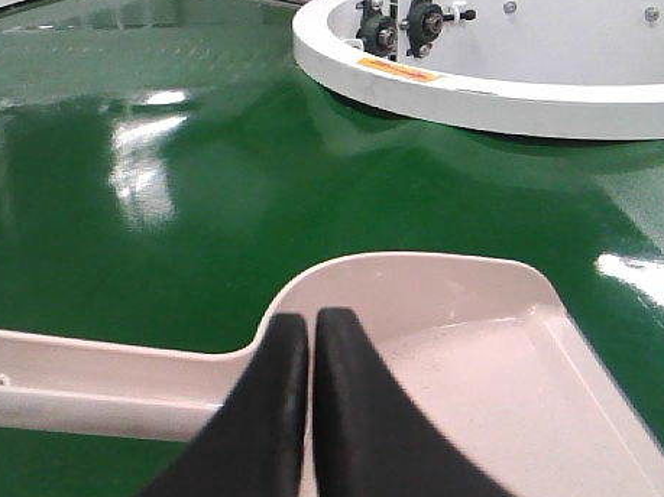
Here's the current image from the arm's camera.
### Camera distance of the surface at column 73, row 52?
That's 82.9 cm.

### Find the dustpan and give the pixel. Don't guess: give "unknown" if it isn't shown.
column 502, row 357

